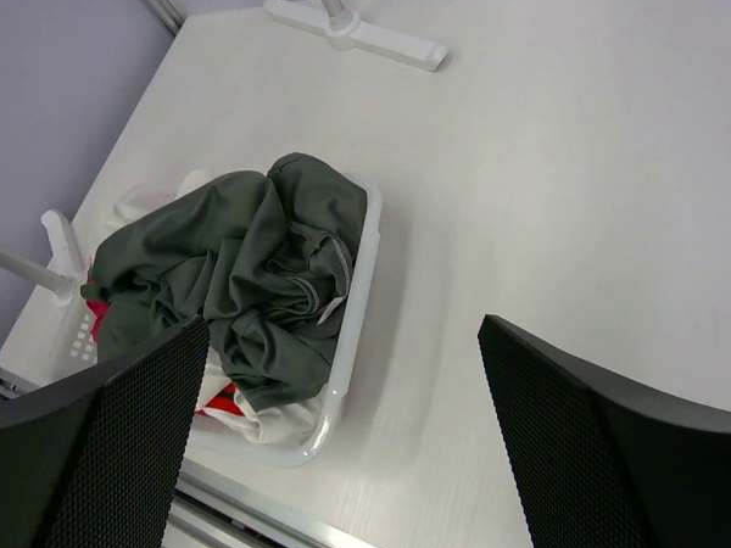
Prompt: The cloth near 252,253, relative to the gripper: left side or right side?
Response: Left.

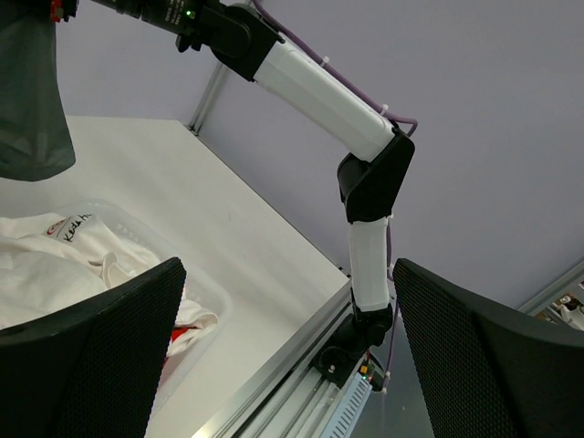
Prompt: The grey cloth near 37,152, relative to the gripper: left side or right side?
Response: Left.

